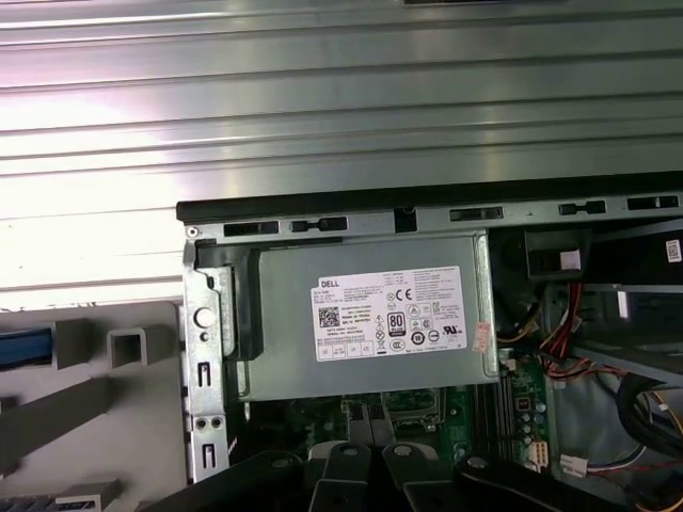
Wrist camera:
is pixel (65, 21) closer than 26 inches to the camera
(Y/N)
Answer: Y
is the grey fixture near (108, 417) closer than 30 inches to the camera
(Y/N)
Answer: Y
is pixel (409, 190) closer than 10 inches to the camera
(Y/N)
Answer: Y
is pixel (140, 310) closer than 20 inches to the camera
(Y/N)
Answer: Y
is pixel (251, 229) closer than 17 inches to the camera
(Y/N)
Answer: Y
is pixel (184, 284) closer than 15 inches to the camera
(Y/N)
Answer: Y
